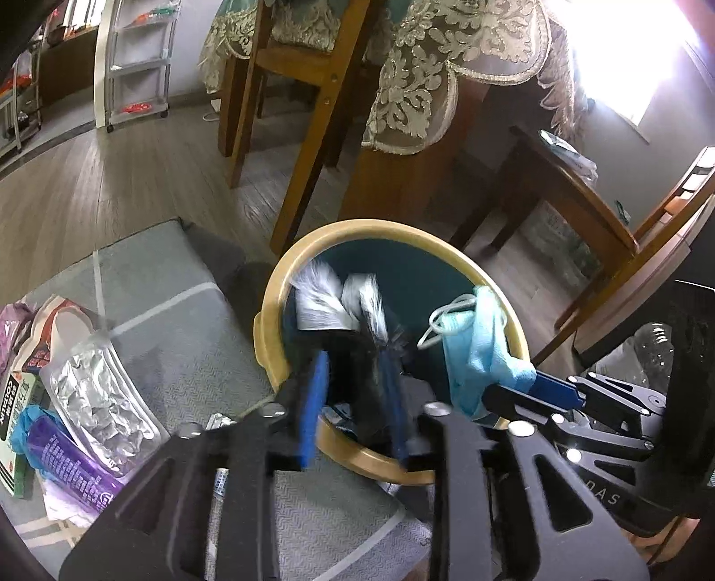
Prompt: I'm trying to figure out if the bin at (424, 272) or the spot at (300, 93) is closer to the camera. Which?
Response: the bin at (424, 272)

Prompt: Guess how far the grey mat at (179, 313) is from the lens. A rough figure will do.
Response: around 196 mm

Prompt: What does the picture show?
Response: A gripper is over a round bin with a light blue face mask at its rim, beside a grey surface with assorted wrappers and packaging, with wooden furniture and a lace-edged cloth behind.

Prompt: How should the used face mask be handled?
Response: Pick it up by its ear loops and avoid touching the fabric.

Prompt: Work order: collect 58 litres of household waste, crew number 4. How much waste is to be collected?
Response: The work order says to collect 58 litres of household waste.

Prompt: Distance of the grey mat at (179, 313) relative to the bin at (424, 272)? A rough figure will do.
Response: around 268 mm

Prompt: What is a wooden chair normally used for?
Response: It is normally used for sitting on.

